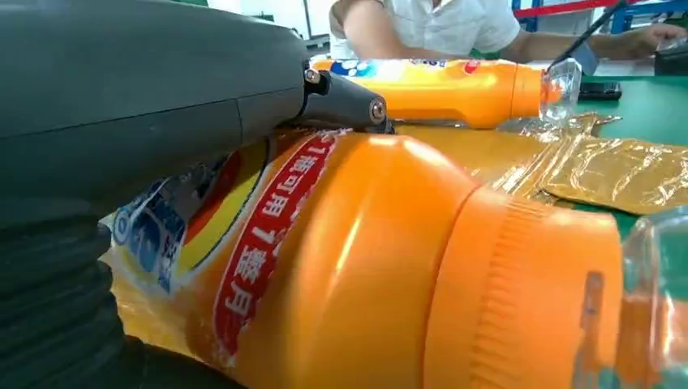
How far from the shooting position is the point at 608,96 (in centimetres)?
41.8
